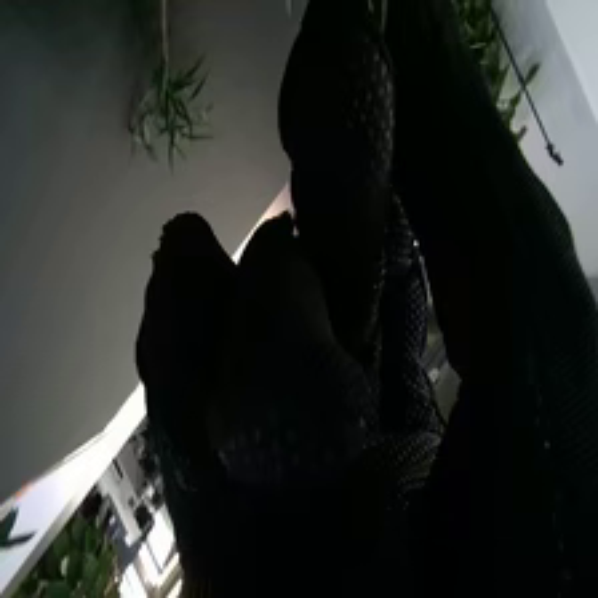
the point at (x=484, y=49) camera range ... 1.98 metres
